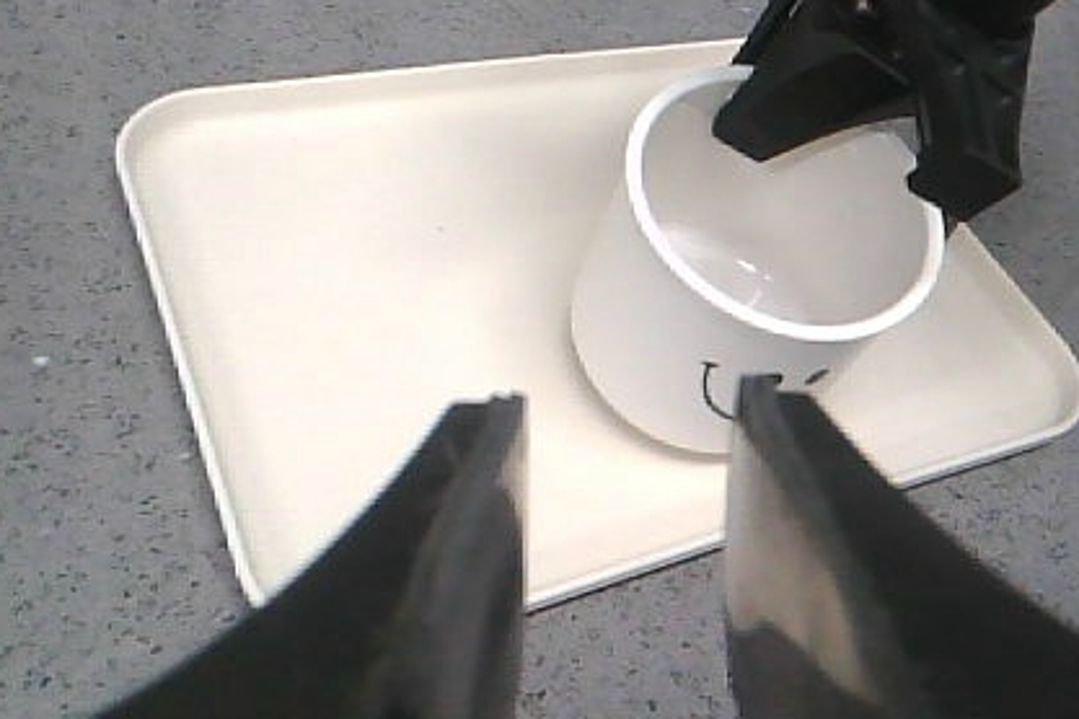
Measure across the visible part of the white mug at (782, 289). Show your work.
Physical size ≈ 8.1 cm
Edge pixels: (605, 211), (880, 332)
Size in the image = √((880 - 605)² + (332 - 211)²) = 300 px
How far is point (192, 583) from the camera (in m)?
0.325
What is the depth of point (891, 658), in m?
0.073
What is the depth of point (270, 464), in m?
0.353
